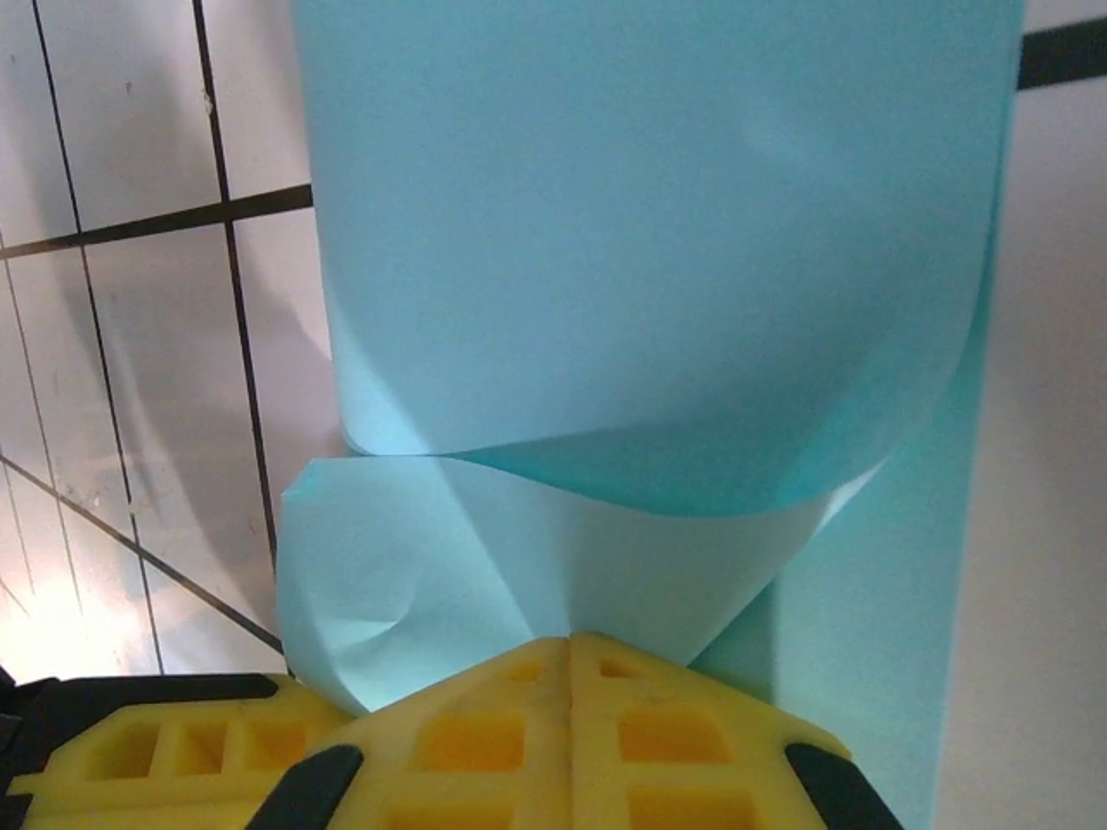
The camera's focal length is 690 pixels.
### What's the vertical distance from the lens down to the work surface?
66mm

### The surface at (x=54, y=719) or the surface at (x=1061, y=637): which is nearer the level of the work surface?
the surface at (x=1061, y=637)

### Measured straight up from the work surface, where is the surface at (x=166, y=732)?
35mm

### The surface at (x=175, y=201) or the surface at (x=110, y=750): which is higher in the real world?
the surface at (x=110, y=750)

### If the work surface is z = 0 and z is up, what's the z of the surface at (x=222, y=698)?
24mm

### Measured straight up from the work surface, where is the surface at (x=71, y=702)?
44mm

